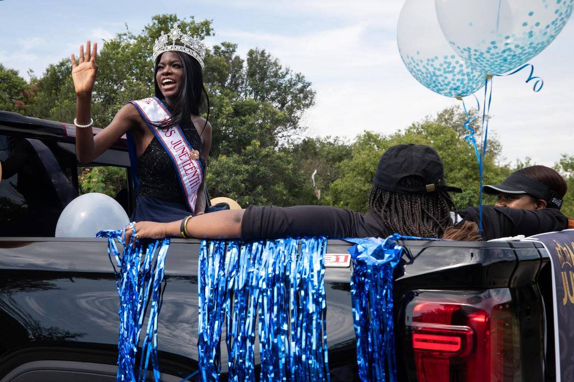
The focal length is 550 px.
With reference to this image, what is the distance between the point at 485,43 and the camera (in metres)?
2.51

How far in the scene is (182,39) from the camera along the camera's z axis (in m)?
2.93

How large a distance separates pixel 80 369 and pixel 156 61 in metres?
1.72

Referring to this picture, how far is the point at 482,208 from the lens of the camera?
2.36 meters

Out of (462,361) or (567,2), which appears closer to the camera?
(462,361)

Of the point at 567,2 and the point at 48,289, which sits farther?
the point at 567,2

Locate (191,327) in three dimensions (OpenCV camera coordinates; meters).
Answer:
(-0.29, 0.41, 1.65)

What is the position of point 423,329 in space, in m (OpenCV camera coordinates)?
(0.35, 0.35, 1.39)

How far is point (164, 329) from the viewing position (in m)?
1.68

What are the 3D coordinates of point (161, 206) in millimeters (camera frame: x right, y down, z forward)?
(-611, 74, 2682)

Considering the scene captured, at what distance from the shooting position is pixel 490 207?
7.81ft

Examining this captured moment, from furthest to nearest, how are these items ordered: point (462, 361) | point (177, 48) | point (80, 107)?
point (177, 48), point (80, 107), point (462, 361)

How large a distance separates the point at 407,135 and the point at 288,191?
24.4 ft

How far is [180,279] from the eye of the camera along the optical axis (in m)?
1.70

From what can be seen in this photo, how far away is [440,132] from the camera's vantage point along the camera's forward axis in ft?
92.9

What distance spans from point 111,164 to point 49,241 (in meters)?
1.54

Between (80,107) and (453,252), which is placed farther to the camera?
(80,107)

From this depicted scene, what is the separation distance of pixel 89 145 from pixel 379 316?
1.65 m

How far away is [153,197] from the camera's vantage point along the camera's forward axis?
106 inches

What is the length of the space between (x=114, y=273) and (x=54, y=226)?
1.30 metres

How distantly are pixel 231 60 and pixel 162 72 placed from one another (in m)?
28.8

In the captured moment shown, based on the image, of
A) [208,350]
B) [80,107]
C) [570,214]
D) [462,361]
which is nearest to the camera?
[462,361]

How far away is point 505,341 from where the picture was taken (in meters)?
1.43
